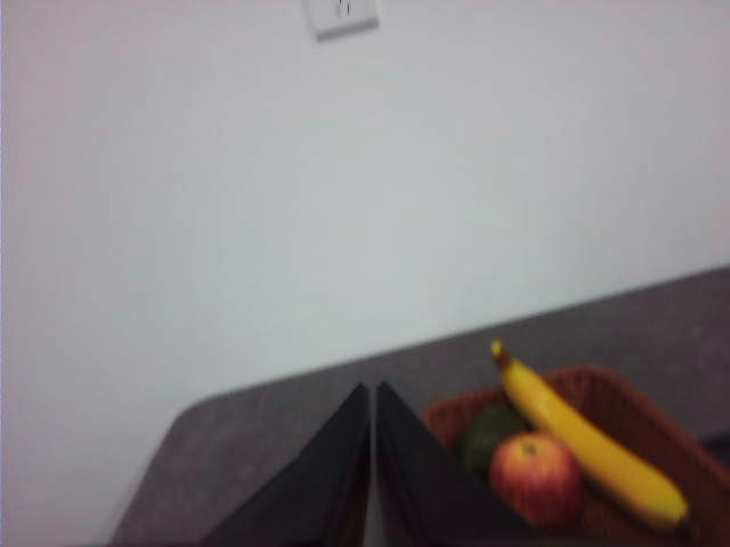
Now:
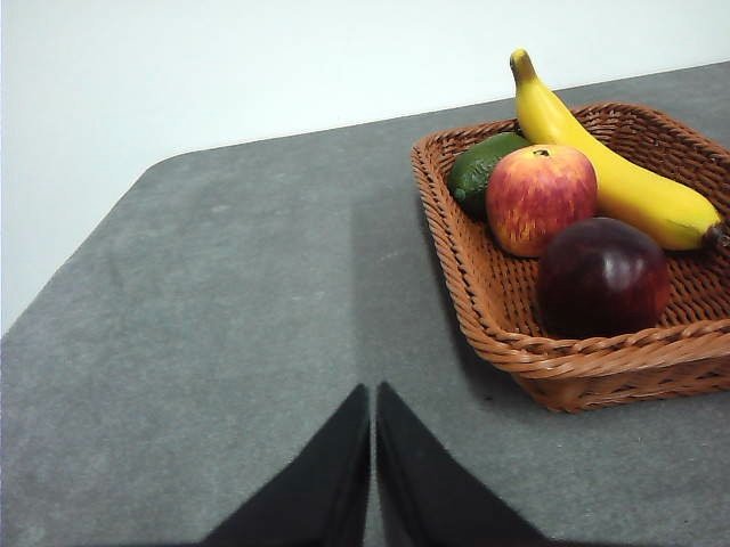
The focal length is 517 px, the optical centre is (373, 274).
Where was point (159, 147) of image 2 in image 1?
[185, 395]
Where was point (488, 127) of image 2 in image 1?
[481, 395]
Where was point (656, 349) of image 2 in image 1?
out of view
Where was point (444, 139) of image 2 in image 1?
[445, 409]
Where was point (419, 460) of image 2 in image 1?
on the gripper
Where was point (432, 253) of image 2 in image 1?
hidden
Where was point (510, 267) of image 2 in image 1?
out of view
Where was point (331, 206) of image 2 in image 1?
hidden
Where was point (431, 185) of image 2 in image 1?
hidden
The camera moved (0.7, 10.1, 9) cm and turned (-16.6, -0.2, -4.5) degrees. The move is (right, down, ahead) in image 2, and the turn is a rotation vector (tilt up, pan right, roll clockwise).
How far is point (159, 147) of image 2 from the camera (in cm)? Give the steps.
In image 1: (185, 395)
Lens distortion: small
With the camera's turn undone = (185, 395) rotated by (16.6, 0.2, 4.5) degrees = (188, 228)
Shift in y = 228 - 147 = 81 px
Pixels from centre = 228 - 274 = -46 px
Depth = (focal length * move down - pixels from centre * move ahead) / shift = (517 * 10.1 - (-46) * 9) / 81 = (5221.7 - (-414)) / 81 = 5635.7 / 81 = 69.6 cm
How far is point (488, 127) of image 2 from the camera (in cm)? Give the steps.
In image 1: (481, 395)
Lens distortion: small
With the camera's turn undone = (481, 395) rotated by (16.6, 0.2, 4.5) degrees = (476, 251)
Shift in y = 251 - 127 = 124 px
Pixels from centre = 251 - 274 = -23 px
Depth = (focal length * move down - pixels from centre * move ahead) / shift = (517 * 10.1 - (-23) * 9) / 124 = (5221.7 - (-207)) / 124 = 5428.7 / 124 = 43.8 cm
